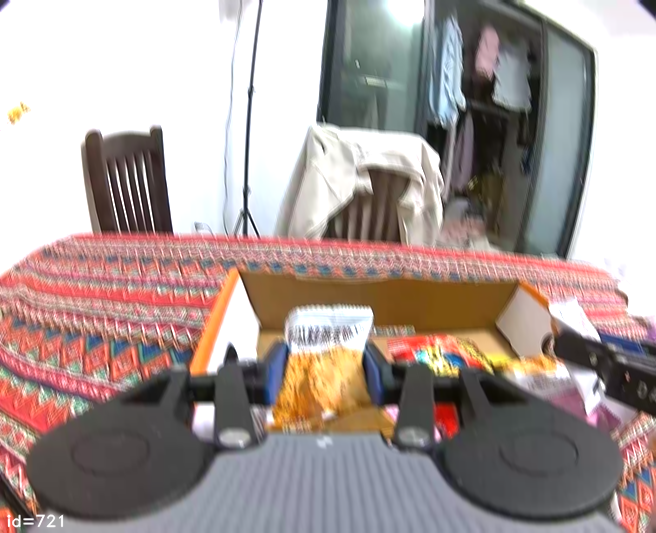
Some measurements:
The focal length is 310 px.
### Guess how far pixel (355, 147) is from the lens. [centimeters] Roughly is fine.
Roughly 100 cm.

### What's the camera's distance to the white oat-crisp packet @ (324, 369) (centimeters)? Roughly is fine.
About 13 cm from the camera.

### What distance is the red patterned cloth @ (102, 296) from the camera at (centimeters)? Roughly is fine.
It's about 33 cm away.

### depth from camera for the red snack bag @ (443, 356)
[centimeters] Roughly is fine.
24 cm from the camera.

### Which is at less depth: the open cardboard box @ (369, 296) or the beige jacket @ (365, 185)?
the open cardboard box

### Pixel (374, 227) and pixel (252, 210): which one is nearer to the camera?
Pixel (374, 227) is closest.

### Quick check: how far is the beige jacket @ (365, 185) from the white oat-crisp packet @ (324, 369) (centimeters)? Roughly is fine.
They're about 99 cm apart.

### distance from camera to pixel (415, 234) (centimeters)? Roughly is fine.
It's about 111 cm away.

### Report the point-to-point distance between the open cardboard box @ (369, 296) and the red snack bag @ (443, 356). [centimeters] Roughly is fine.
Around 10 cm.

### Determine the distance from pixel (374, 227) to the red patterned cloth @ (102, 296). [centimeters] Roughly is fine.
94 cm or so.

